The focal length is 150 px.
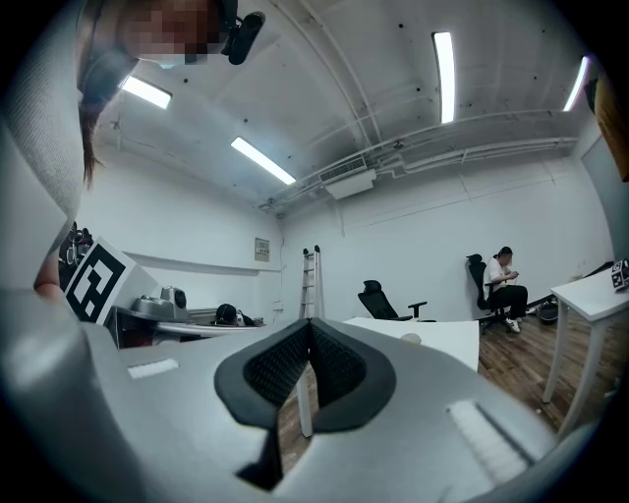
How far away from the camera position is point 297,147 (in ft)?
7.545

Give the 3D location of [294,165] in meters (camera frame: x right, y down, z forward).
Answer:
(-0.351, -1.569, 2.670)

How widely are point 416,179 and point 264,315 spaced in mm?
4157

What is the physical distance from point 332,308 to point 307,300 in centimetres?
55.6

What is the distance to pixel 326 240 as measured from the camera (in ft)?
10.407

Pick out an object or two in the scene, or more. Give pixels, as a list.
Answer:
- case (411, 339)

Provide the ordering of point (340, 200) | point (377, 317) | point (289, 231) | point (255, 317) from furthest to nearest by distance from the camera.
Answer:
point (289, 231) → point (340, 200) → point (255, 317) → point (377, 317)

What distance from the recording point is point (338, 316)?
2.687 m

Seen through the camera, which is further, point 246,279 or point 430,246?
point 246,279

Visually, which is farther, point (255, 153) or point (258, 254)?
point (258, 254)

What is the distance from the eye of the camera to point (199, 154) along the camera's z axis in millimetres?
1921

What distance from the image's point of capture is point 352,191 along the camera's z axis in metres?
2.743

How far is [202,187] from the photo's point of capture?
2.317 metres

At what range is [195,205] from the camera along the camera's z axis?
2.168 m

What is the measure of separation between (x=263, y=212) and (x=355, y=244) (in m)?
2.294

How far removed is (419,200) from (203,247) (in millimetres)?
3864

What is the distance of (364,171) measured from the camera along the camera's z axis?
227.1 cm

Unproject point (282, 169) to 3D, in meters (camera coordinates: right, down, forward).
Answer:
(-0.451, -1.158, 2.073)
